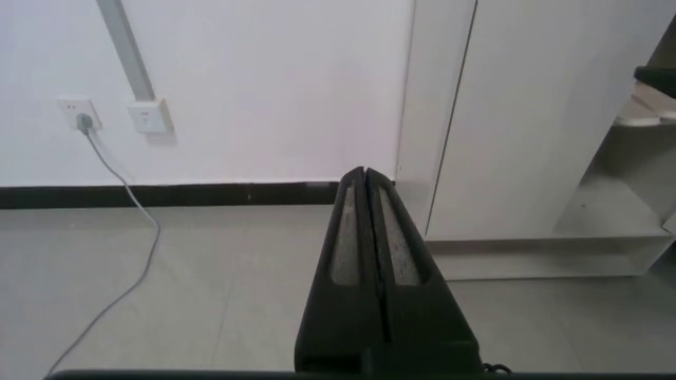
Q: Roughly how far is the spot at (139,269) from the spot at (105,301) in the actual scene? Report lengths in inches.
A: Approximately 3.4 inches
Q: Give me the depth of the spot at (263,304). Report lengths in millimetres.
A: Approximately 694 millimetres
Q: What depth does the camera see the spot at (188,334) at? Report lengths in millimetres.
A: Approximately 647 millimetres
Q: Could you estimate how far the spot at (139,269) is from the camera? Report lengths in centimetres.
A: Approximately 75.1 centimetres
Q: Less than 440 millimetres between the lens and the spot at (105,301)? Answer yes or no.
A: No
